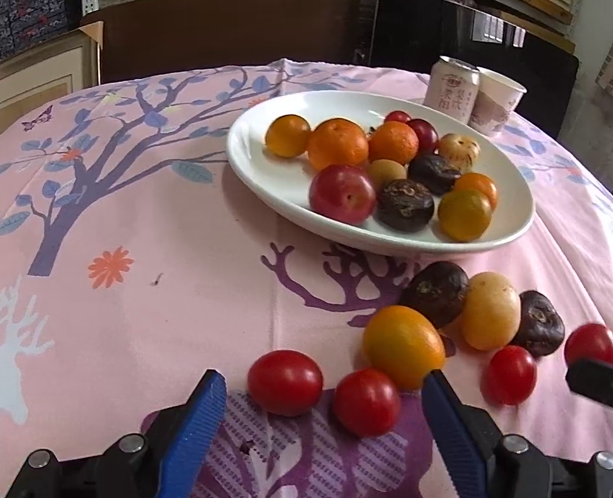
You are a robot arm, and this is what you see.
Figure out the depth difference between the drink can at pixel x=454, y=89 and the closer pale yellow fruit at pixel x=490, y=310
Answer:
209 millimetres.
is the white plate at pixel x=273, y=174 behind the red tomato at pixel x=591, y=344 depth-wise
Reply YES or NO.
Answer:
YES.
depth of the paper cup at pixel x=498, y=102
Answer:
366 millimetres.
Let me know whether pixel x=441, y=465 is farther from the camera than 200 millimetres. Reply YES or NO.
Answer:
NO.
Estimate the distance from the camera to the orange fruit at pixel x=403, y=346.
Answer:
136 millimetres.
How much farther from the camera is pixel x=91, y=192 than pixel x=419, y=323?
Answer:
106 millimetres.
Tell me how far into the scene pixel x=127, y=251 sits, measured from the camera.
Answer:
201 millimetres.
